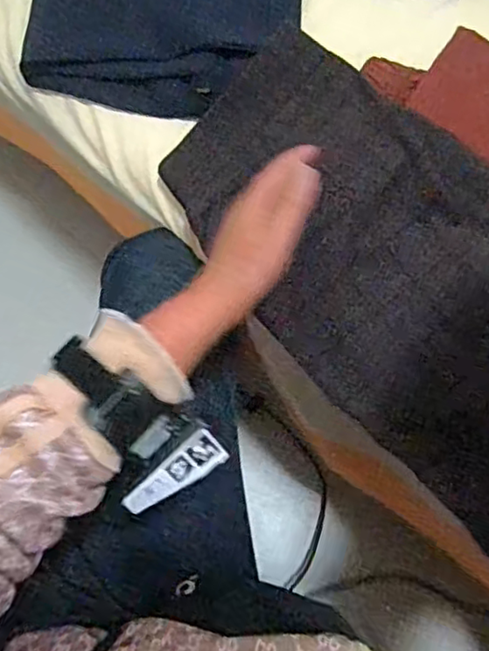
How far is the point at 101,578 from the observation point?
42.7 cm

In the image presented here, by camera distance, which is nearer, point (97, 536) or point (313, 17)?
point (97, 536)

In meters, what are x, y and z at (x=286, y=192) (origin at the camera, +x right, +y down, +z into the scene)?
(0.026, -0.084, 0.387)

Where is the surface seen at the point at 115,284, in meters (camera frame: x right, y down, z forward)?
(-0.112, -0.037, 0.549)

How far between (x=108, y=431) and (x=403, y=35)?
40.4 cm

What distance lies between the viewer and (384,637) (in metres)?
0.838

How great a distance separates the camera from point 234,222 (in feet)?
1.291

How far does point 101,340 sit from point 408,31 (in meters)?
0.374

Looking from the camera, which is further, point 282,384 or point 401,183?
point 282,384

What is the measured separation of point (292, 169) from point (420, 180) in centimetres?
12.0

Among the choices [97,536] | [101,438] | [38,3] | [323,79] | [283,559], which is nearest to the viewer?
[101,438]

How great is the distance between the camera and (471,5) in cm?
52.0

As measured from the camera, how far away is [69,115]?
1.790 ft

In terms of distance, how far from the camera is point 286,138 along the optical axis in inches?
18.92

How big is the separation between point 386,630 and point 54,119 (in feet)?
2.391

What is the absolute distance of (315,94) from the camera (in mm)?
480

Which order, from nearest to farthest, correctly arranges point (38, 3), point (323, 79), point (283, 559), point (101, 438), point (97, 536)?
point (101, 438) → point (97, 536) → point (323, 79) → point (38, 3) → point (283, 559)

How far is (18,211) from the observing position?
1.069 metres

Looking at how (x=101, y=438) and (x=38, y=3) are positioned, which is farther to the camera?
(x=38, y=3)

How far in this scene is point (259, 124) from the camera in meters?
0.484

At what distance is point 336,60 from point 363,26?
0.205ft

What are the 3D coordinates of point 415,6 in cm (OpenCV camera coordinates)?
(15.1, -28.3, 52.8)

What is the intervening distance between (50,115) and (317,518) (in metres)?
0.609
